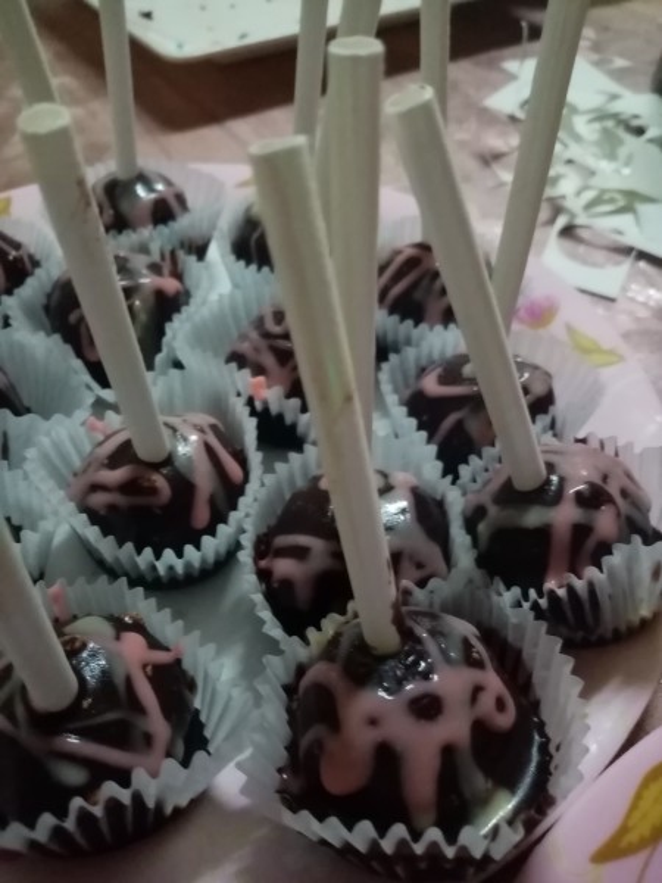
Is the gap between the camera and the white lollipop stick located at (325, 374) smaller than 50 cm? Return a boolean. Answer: true
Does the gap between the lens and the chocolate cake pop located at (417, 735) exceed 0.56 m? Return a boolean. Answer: false
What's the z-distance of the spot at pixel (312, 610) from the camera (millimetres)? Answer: 286 mm
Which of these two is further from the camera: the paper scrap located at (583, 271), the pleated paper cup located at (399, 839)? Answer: the paper scrap
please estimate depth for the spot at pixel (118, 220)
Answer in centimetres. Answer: 38.6 cm
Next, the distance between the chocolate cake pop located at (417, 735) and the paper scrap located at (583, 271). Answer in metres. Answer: 0.192 m
